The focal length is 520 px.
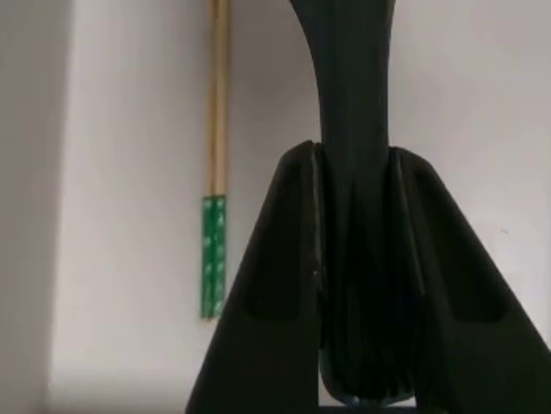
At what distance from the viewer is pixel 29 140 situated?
0.934 ft

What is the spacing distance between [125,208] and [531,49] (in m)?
0.27

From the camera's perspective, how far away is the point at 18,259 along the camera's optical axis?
28.5 centimetres

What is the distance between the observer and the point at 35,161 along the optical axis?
293 mm

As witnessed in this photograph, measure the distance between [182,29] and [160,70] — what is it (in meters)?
0.03

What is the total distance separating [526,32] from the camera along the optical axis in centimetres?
30.9

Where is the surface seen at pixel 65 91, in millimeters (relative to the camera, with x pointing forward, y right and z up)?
(316, -125, 70)

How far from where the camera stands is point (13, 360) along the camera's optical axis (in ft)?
0.95

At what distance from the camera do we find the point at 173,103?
32.5 centimetres

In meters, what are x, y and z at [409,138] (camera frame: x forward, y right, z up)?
(0.318, 0.084, 0.043)

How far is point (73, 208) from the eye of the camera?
0.32 m

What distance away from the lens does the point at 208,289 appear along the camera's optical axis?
0.32 m

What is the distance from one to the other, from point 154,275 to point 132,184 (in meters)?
0.06

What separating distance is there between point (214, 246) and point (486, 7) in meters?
0.23

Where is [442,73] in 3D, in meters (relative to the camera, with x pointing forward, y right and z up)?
(0.316, 0.106, 0.085)

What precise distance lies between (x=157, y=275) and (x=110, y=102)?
0.360 ft

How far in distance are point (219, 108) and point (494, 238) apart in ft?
0.62

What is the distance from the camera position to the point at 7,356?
282 mm
